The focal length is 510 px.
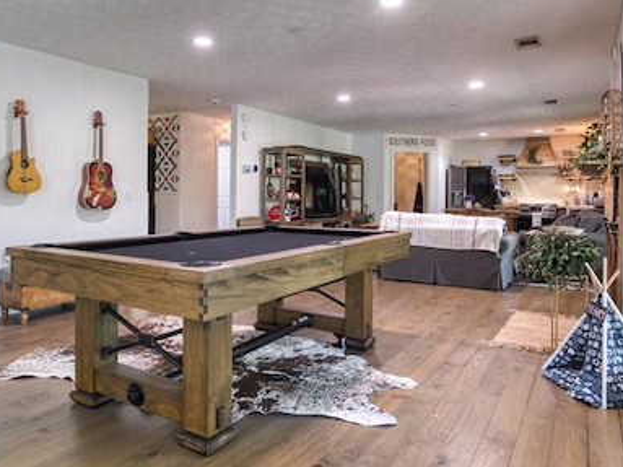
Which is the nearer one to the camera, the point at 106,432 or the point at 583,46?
the point at 106,432

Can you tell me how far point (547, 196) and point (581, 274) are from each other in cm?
874

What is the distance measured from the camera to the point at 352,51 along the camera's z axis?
4422 millimetres

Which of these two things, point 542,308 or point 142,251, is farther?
point 542,308

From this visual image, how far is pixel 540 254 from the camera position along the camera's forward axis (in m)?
3.54

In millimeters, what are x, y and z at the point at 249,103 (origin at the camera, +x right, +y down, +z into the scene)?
(-863, -1802, 6810)

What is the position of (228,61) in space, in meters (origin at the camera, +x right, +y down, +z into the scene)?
(-0.79, -1.64, 4.64)

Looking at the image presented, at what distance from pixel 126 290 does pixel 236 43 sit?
9.20 feet

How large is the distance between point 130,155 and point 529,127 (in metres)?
7.56

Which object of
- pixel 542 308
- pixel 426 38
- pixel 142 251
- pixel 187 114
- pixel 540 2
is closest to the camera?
pixel 142 251

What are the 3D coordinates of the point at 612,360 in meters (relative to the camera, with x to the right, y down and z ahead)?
(1.55, 0.65, 2.84)

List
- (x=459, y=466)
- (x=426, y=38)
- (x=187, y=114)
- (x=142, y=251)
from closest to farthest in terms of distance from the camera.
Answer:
(x=459, y=466)
(x=142, y=251)
(x=426, y=38)
(x=187, y=114)

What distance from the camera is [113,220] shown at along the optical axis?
16.7 ft

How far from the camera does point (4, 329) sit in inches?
150

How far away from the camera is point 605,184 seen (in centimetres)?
417

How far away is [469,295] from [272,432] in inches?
143

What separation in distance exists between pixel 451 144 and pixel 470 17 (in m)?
8.60

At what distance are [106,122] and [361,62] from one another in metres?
2.61

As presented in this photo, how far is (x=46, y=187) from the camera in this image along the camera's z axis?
14.5 ft

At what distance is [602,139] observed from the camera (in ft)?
13.3

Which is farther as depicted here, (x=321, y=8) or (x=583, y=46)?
(x=583, y=46)

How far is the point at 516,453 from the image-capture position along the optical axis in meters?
2.27

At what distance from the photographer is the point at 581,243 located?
3450 millimetres
